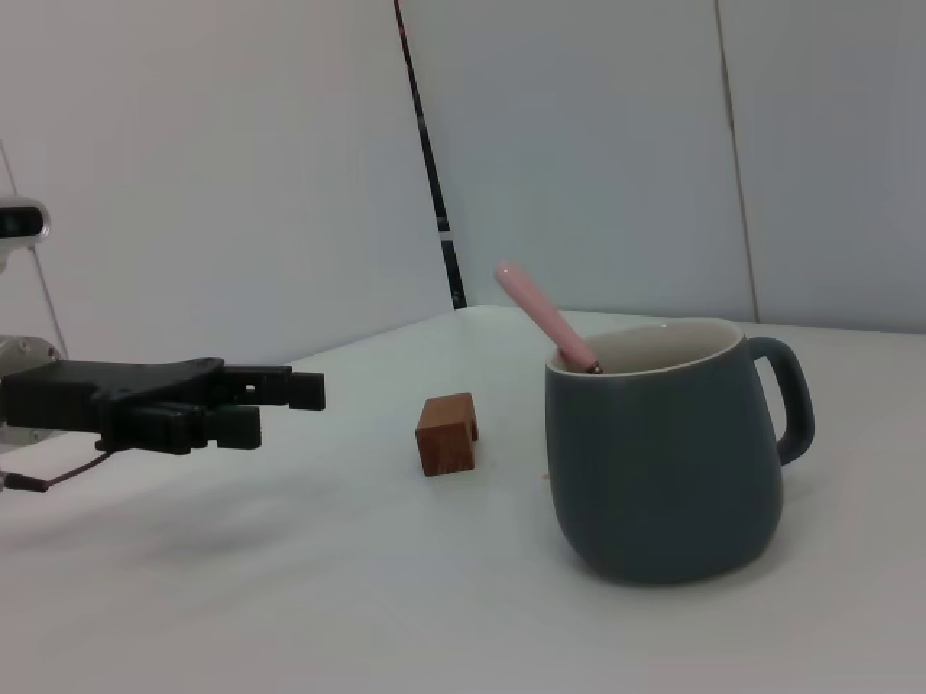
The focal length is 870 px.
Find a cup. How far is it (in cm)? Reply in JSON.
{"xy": [669, 450], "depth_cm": 32.2}
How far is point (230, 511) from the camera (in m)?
0.53
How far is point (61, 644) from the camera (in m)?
0.40
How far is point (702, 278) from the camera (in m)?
0.74
